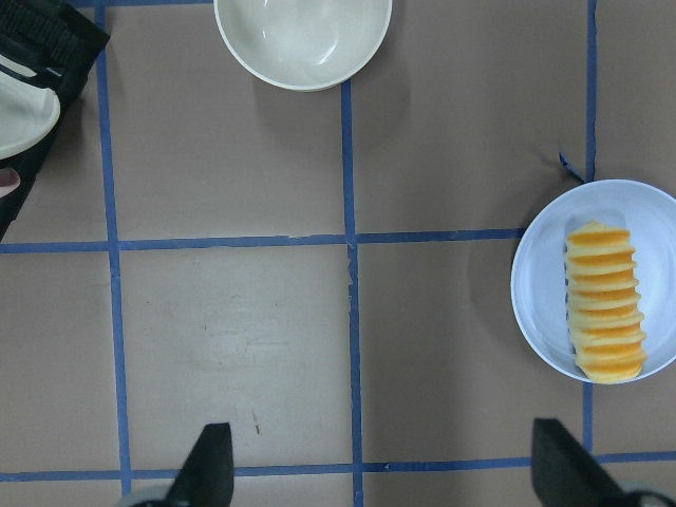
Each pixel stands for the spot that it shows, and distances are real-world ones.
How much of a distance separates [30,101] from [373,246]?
0.349 metres

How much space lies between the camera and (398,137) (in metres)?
0.486

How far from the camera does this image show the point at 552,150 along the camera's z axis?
1.602ft

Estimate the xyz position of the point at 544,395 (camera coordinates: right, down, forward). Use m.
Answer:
(0.210, 0.145, 0.506)

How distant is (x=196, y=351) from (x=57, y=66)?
0.990 ft

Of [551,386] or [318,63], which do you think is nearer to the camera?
[318,63]

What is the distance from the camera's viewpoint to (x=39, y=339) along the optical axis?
49.6cm

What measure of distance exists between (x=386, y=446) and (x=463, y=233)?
0.763ft

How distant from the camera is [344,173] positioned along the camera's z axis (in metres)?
0.488

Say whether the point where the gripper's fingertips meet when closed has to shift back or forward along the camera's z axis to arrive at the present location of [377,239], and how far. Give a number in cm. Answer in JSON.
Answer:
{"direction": "forward", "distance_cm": 33.2}

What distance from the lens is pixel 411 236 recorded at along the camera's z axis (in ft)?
1.616

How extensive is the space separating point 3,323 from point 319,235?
13.09 inches

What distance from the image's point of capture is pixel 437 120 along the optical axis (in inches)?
19.09

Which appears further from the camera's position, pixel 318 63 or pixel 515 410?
pixel 515 410

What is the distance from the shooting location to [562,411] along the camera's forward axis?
1.665 feet

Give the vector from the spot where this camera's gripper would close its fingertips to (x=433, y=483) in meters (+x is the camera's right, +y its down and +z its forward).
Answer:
(0.084, 0.180, 0.350)

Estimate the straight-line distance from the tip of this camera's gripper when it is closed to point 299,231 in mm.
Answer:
345

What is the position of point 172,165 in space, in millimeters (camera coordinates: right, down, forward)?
(-166, -89, 485)

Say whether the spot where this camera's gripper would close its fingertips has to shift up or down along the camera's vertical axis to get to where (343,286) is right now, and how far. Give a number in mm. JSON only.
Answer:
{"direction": "up", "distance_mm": 26}

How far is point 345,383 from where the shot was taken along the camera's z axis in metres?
0.502

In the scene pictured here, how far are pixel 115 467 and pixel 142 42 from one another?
1.409ft

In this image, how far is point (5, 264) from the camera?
1.609 feet

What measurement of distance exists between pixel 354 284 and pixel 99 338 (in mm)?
264

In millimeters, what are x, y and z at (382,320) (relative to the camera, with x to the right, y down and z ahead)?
(43, 66, 498)

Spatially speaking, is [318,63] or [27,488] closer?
[318,63]
